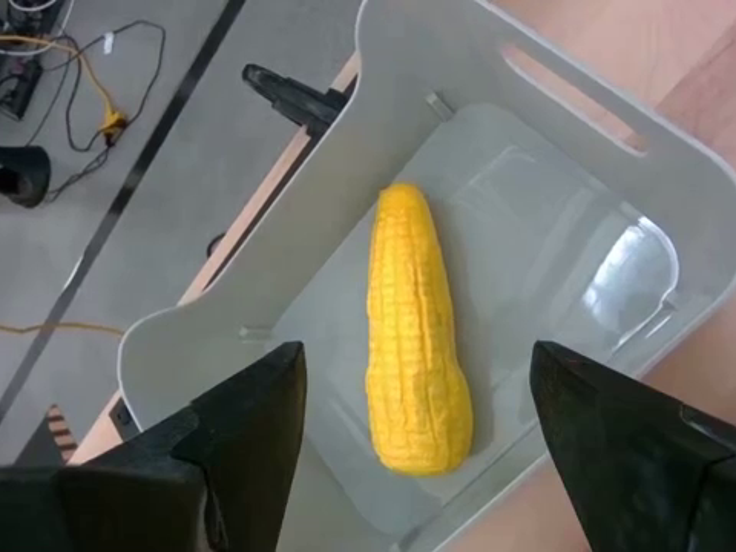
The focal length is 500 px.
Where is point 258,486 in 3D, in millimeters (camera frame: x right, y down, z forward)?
(-17, 33, 76)

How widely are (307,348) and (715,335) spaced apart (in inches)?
7.07

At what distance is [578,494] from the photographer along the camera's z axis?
86 millimetres

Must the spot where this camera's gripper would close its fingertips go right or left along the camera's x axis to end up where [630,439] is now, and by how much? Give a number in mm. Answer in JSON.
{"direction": "right", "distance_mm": 27}

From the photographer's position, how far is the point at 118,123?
5.895ft

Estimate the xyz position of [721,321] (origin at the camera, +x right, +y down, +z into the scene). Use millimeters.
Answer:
(127, 16, 176)

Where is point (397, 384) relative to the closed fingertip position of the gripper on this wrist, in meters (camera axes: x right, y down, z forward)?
(0.001, 0.023, 0.087)

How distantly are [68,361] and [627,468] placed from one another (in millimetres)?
2141

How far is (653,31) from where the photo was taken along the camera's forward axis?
19.8 centimetres

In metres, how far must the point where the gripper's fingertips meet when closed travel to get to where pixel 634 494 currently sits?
0.049

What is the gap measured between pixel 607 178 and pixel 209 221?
57.62 inches

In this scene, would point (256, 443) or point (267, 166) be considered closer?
point (256, 443)

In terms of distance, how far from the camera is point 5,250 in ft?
7.095

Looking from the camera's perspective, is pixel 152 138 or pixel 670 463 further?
pixel 152 138

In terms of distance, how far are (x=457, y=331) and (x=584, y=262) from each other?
0.061 metres

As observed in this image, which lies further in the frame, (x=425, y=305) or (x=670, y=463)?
(x=425, y=305)

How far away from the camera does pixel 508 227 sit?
0.216m

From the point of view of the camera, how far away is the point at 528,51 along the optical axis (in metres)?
0.148

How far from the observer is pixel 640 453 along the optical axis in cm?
6.8

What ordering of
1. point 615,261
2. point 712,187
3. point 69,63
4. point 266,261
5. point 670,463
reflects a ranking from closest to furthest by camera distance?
point 670,463 → point 712,187 → point 615,261 → point 266,261 → point 69,63

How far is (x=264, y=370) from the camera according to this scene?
90 mm

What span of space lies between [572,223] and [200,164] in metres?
1.545

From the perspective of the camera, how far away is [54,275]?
1.945 m

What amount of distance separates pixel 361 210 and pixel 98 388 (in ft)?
5.935

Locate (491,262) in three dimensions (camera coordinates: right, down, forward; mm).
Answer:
(54, -6, 219)

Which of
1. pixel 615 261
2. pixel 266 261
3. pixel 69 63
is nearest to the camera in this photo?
pixel 615 261

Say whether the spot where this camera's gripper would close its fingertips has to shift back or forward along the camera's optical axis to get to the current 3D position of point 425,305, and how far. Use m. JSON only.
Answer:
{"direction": "forward", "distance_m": 0.090}
